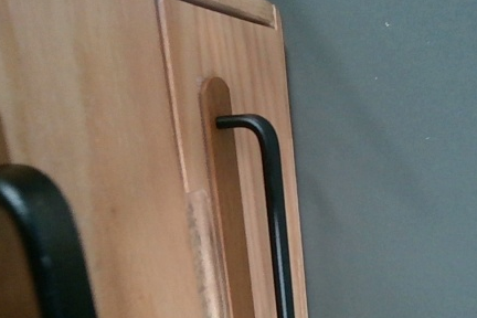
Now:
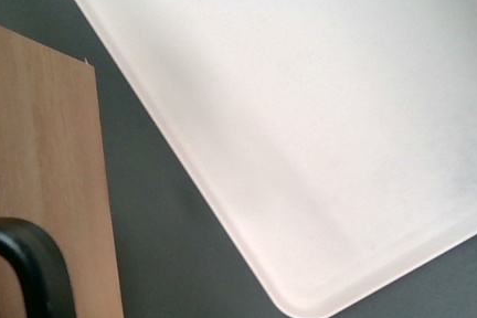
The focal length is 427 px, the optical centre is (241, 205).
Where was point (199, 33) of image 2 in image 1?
out of view
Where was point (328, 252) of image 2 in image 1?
out of view
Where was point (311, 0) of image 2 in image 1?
out of view
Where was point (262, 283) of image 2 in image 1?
out of view
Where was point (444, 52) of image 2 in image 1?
out of view
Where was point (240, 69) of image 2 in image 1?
out of view
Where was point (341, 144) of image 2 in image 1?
out of view
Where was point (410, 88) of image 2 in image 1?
out of view
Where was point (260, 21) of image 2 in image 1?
out of view
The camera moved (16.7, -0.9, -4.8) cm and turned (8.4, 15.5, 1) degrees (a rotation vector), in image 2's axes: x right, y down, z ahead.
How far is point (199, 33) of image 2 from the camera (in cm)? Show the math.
Same point in image 1: out of view, so can't triangulate
Depth by eye ≈ 35.3 cm
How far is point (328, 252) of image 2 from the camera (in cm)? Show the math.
Same point in image 1: out of view, so can't triangulate
Depth by eye ≈ 35.7 cm
